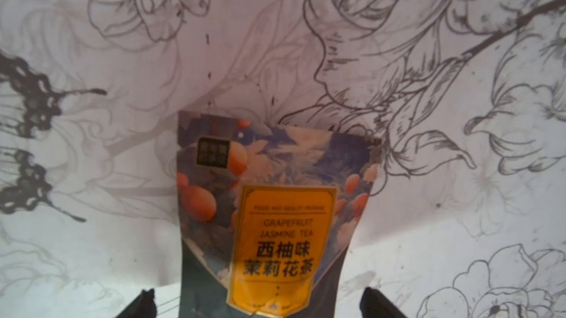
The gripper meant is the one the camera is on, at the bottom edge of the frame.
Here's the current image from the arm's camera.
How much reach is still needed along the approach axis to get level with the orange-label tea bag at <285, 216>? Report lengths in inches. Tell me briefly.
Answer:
0.3 in from the fingertips.
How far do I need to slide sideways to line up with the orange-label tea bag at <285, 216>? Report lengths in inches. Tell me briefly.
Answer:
About 0.3 in to the right, I think.
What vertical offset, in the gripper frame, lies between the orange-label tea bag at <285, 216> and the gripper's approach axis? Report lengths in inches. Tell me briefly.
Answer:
Shift 1.3 in up to line up.
